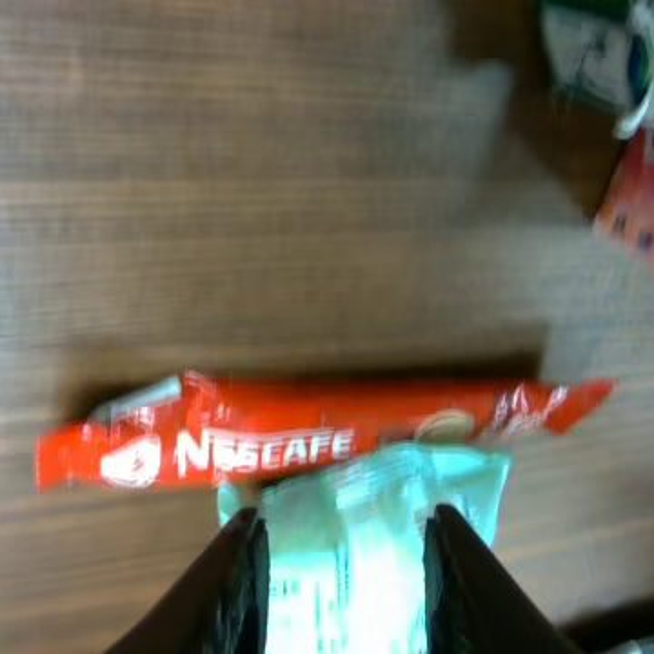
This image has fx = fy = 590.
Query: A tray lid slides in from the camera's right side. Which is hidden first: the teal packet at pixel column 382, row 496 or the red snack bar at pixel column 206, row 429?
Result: the teal packet
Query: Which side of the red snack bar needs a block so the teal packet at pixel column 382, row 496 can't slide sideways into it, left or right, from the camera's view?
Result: right
